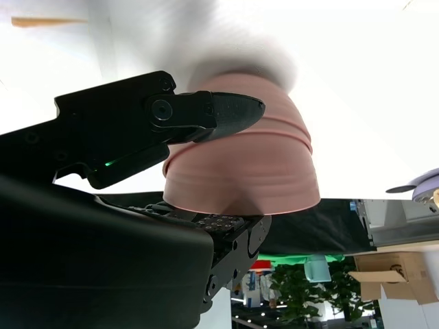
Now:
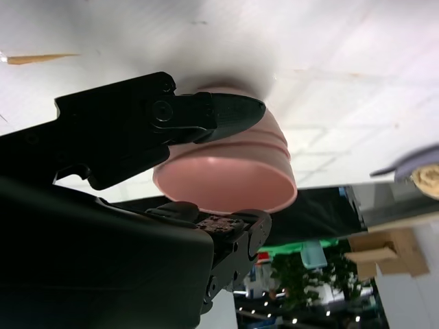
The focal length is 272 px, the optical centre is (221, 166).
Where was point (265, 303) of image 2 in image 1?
[262, 314]
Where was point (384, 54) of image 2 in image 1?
[421, 53]
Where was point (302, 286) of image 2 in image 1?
[302, 300]
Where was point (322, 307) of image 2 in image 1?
[320, 324]
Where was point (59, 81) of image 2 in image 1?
[65, 52]
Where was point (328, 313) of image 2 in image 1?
out of view
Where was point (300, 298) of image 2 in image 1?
[298, 312]
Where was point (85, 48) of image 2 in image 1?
[94, 14]
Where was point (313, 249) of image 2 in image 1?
[317, 263]
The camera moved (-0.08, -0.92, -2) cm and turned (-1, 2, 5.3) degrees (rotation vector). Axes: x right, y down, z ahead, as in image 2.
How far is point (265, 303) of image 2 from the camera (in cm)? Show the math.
Match in image 1: (262, 314)
Lens distortion: small
With the camera's turn undone = (262, 314) rotated by (1, -2, -5.3) degrees = (265, 303)
Parallax in x = 265 - 265 = 0 px, too small to triangulate
Depth ≈ 457.9 cm
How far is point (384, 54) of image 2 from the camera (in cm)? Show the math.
Match in image 1: (421, 53)
Lens distortion: small
With the camera's turn undone = (421, 53) rotated by (1, -2, -5.3) degrees = (397, 33)
Parallax in y = 33 - 54 = -21 px
Pixels from centre = 33 - 166 = -133 px
Depth = (focal length * move down - pixels from centre * move ahead) / parallax = (272 * (-0.92) - (-133) * (-2)) / (-21) = (-250.24 - 266) / (-21) = -516.24 / (-21) = 24.6 cm
